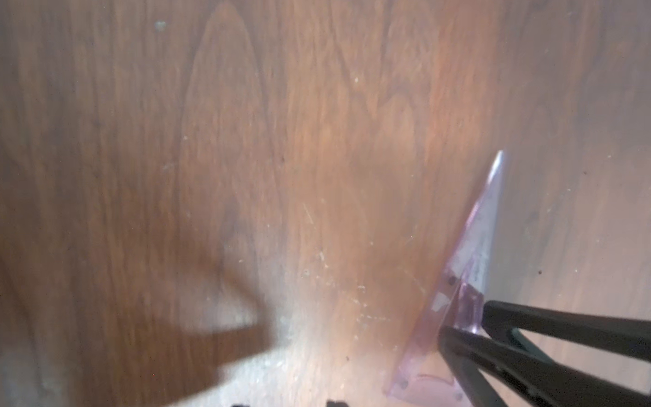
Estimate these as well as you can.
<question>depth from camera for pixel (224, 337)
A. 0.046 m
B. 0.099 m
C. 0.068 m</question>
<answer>B</answer>
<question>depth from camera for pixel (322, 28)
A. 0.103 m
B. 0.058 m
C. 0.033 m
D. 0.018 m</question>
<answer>A</answer>
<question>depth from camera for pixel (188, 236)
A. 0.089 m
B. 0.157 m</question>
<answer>A</answer>
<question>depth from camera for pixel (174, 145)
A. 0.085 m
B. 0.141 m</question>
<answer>A</answer>
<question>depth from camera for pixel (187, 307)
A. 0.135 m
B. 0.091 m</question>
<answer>B</answer>
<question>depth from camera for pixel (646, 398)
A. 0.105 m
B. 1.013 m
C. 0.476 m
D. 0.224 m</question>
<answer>A</answer>
